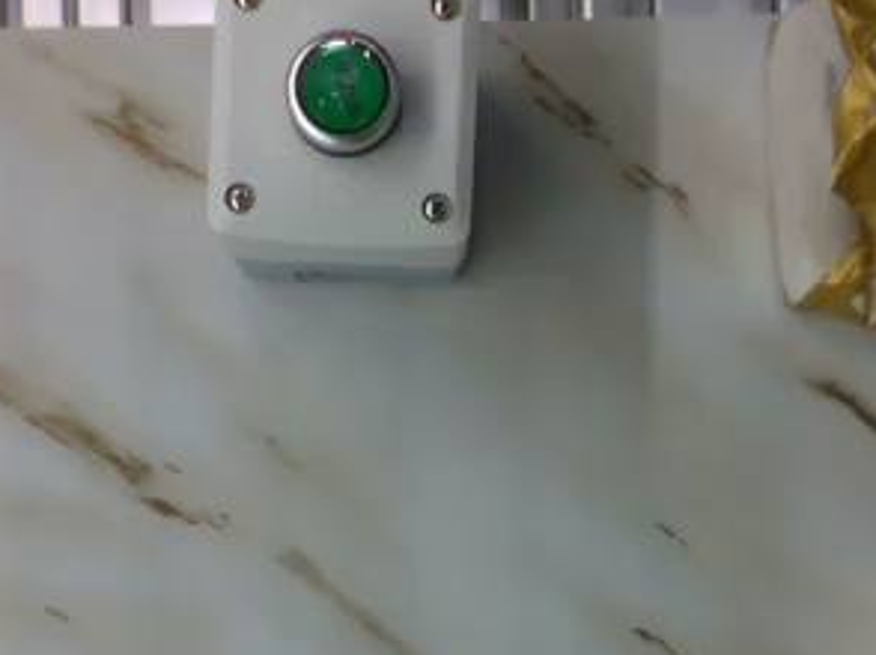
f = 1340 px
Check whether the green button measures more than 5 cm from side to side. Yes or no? no
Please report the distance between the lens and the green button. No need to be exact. The camera is 34 cm from the green button.
